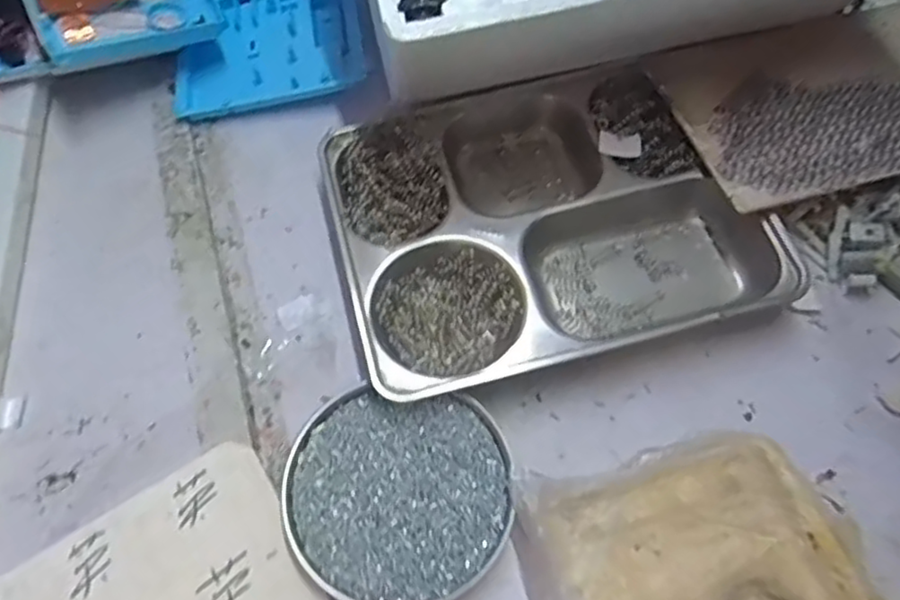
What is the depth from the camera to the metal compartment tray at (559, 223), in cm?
48.2
